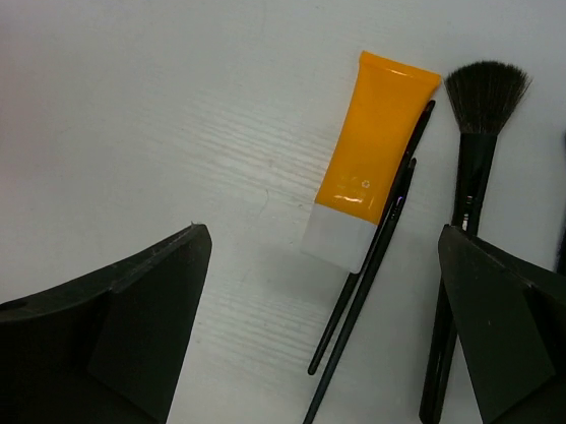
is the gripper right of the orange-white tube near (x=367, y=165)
nope
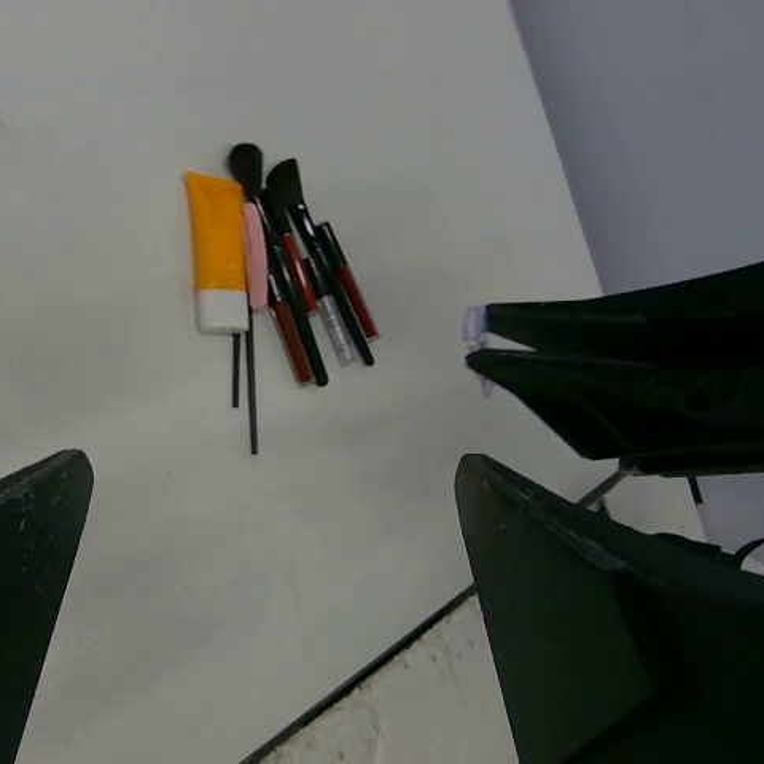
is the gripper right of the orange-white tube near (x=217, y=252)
yep
